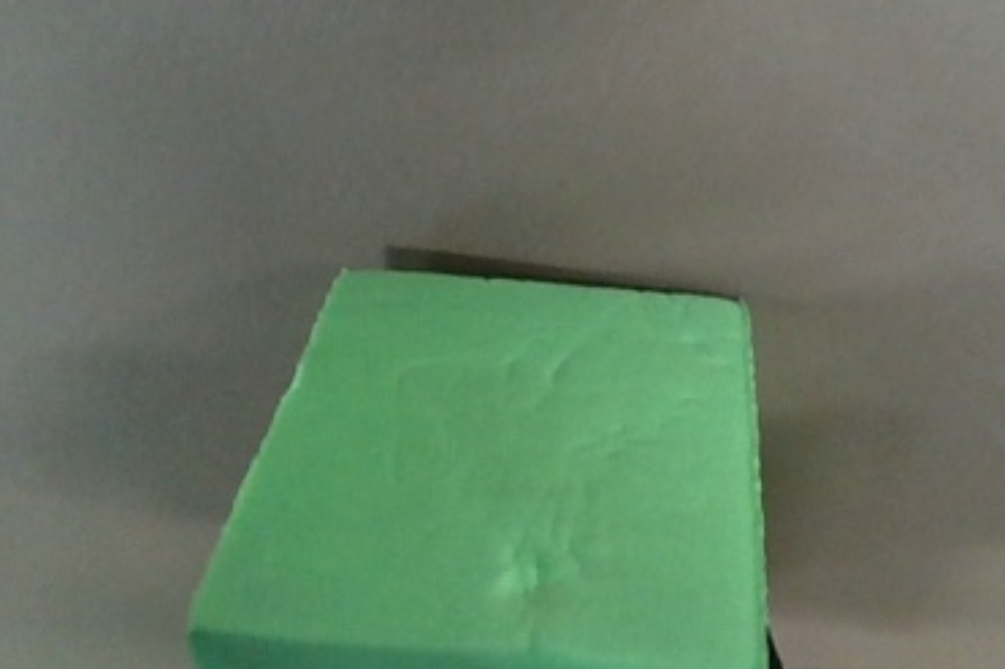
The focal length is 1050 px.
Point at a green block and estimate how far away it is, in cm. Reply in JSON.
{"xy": [478, 610], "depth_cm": 10.6}
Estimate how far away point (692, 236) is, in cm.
14.8
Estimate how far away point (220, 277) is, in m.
0.166
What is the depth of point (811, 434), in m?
0.162
